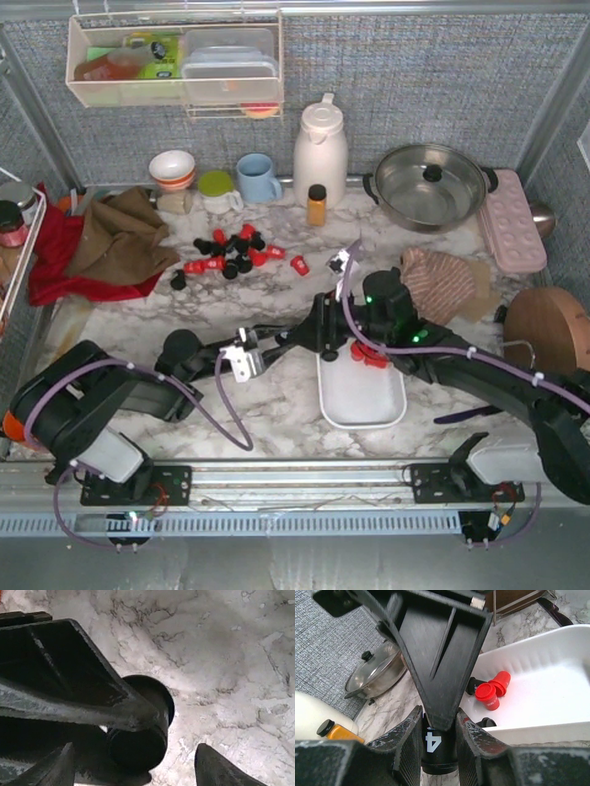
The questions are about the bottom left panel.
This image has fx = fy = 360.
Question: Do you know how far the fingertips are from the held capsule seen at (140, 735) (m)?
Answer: 0.011

